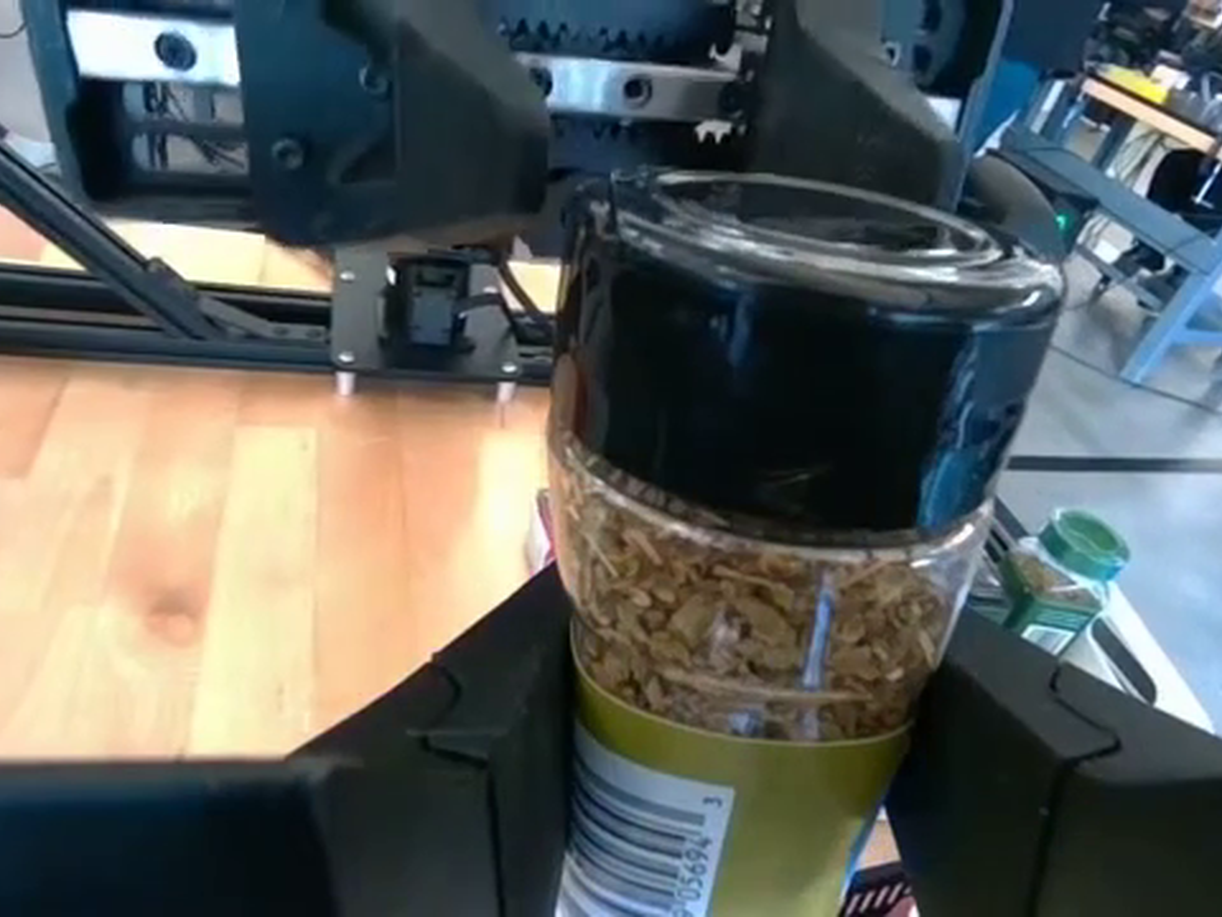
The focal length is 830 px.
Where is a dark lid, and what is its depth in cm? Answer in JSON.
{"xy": [808, 327], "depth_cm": 5.9}
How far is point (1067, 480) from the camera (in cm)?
243.7
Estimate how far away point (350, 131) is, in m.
0.139
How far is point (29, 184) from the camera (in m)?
0.438
